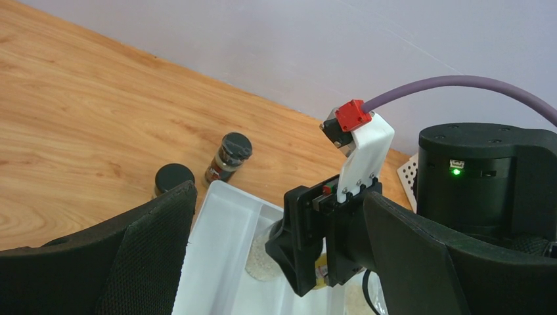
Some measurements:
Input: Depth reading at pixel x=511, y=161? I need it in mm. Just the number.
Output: 144
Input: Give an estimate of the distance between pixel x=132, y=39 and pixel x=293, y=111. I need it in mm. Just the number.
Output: 327
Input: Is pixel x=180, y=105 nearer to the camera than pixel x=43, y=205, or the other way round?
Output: pixel x=43, y=205
